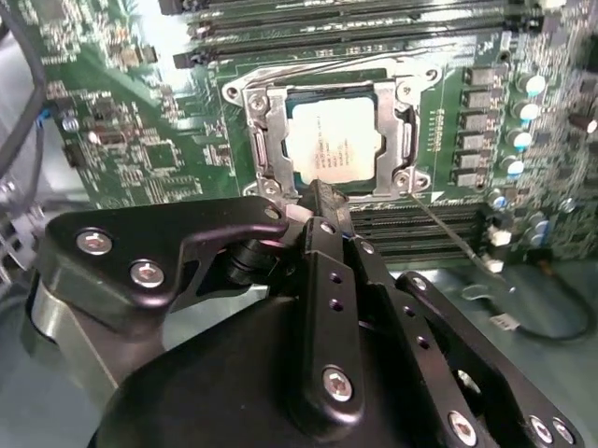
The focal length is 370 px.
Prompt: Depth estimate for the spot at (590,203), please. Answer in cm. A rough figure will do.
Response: 21

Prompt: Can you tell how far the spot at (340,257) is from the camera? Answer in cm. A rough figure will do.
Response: 11

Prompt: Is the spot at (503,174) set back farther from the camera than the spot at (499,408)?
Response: Yep

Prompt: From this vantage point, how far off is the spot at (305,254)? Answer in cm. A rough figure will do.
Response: 10

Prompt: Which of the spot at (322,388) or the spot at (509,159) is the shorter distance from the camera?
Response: spot at (322,388)

